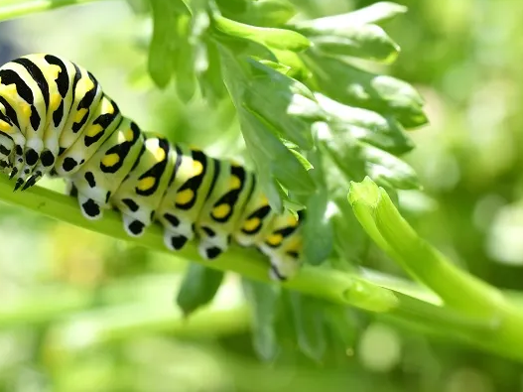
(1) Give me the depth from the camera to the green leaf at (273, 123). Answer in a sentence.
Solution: The depth is 5.7 inches.
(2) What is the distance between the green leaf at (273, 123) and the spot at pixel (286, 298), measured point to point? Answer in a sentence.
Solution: I'd say 1.7 inches.
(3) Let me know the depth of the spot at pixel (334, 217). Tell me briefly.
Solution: Depth: 6.5 inches.
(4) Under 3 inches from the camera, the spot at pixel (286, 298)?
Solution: No
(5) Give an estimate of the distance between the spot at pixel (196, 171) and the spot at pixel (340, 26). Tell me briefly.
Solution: approx 1.0 inches
